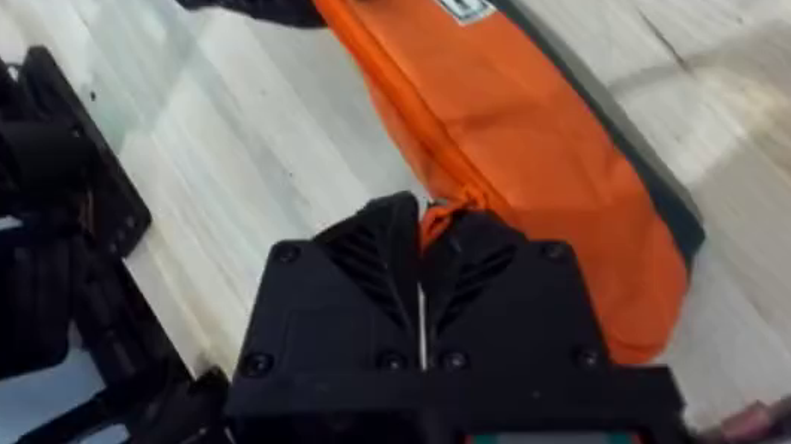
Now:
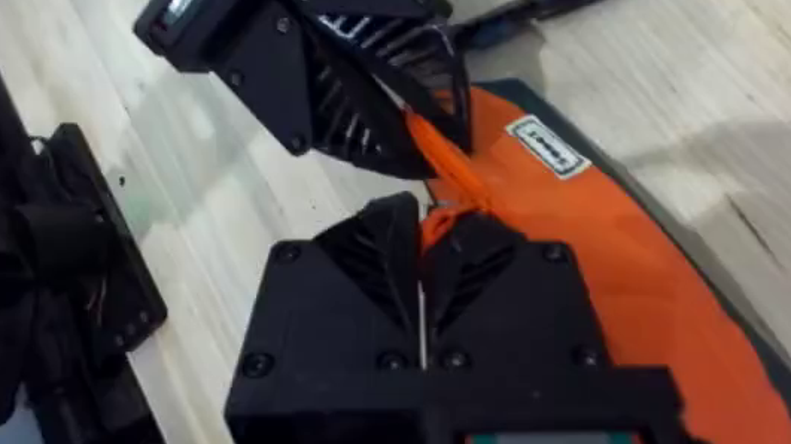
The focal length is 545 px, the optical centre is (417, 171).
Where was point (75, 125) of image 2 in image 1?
[43, 47]
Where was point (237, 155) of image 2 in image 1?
[190, 53]
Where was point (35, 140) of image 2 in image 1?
[10, 67]
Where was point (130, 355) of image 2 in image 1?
[126, 262]
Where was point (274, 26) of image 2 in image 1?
out of view
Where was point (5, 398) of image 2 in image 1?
[59, 340]
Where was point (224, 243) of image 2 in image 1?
[190, 142]
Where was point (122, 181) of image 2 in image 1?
[93, 95]
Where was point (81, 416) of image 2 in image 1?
[132, 353]
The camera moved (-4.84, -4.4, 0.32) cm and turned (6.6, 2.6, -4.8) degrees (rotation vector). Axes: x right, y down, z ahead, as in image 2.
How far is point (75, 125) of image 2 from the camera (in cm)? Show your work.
Same point in image 1: (43, 47)
Lens distortion: small
Corrected for the turn = (43, 47) rotated by (-6.6, -2.6, 4.8) degrees = (24, 77)
Disparity in x = 24 - 75 = -51 px
Pixels from centre = 24 - 417 = -393 px
Depth = (focal length · move right - pixels from centre · move ahead) / disparity = (545 · (-4.84) - (-393) · 0.32) / (-51) = (-2637.8 - (-125.76)) / (-51) = -2512.04 / (-51) = 49.3 cm
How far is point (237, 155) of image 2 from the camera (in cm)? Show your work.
Same point in image 1: (190, 53)
Lens distortion: small
Corrected for the turn = (190, 53) rotated by (-6.6, -2.6, 4.8) degrees = (173, 96)
Disparity in x = 173 - 237 = -64 px
Pixels from centre = 173 - 417 = -244 px
Depth = (focal length · move right - pixels from centre · move ahead) / disparity = (545 · (-4.84) - (-244) · 0.32) / (-64) = (-2637.8 - (-78.08)) / (-64) = -2559.72 / (-64) = 40.0 cm
